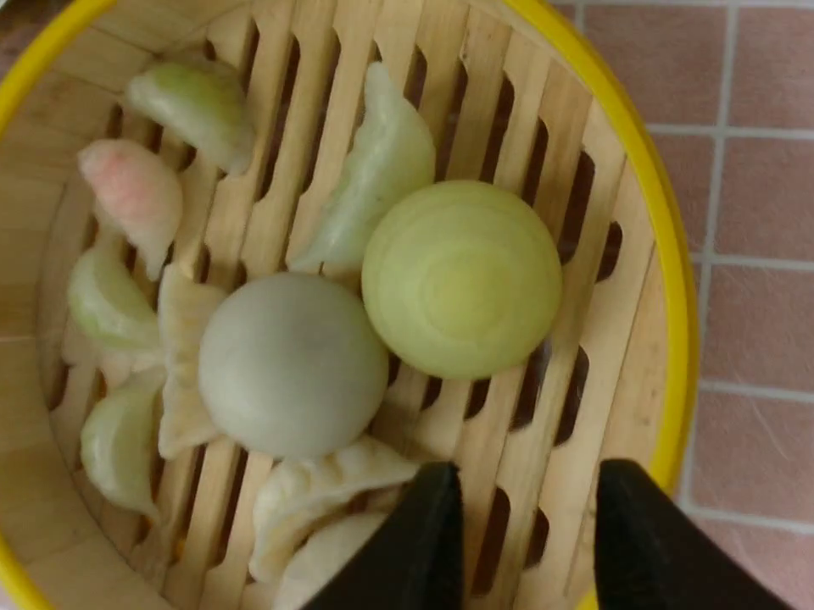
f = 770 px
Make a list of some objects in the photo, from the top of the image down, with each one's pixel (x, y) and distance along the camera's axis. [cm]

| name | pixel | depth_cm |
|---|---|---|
| pink dumpling | [137, 193] | 24.3 |
| white dumpling | [186, 307] | 24.5 |
| white round bun | [292, 365] | 20.6 |
| white dumpling | [297, 497] | 22.2 |

